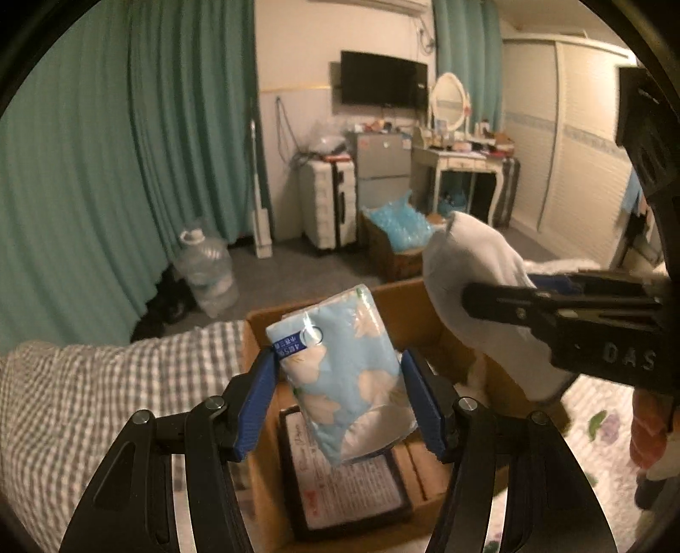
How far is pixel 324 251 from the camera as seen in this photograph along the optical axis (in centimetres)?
178.6

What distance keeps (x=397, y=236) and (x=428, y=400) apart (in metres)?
1.335

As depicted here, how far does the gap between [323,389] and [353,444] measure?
2.6 cm

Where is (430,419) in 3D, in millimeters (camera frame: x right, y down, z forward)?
(29, 42, 71)

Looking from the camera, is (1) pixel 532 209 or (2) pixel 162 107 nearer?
(2) pixel 162 107

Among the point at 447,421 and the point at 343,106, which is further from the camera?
the point at 343,106

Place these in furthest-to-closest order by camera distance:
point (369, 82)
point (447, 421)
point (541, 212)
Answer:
point (541, 212) → point (369, 82) → point (447, 421)

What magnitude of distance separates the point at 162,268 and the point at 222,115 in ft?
3.632

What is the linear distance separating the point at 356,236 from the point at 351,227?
82 mm

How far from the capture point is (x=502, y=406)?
186 millimetres

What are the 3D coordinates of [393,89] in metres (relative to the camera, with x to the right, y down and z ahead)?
(0.404, -1.406, 1.461)

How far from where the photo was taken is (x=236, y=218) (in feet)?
5.861

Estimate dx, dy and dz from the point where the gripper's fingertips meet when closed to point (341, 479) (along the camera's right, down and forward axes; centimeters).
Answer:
(0.3, 9.7, 1.4)

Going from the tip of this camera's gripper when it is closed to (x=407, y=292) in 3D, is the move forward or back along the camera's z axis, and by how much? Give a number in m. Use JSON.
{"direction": "forward", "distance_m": 0.093}

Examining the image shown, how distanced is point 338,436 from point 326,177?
147.4cm

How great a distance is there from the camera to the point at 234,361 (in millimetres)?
272

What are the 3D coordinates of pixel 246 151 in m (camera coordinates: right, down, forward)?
(-0.620, -0.924, 1.553)

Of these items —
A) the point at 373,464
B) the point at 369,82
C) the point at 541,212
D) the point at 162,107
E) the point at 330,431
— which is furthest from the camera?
the point at 541,212

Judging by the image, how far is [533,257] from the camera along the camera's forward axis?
1.673 meters

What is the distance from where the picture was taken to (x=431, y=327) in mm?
263

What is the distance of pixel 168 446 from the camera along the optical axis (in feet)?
0.182

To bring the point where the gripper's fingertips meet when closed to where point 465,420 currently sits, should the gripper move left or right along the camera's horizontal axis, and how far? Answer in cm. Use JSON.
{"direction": "right", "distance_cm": 3.8}

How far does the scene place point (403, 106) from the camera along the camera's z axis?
1561 mm

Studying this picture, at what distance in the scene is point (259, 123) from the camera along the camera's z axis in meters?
1.439

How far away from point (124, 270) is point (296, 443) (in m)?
1.381

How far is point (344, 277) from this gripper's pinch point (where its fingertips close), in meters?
1.417
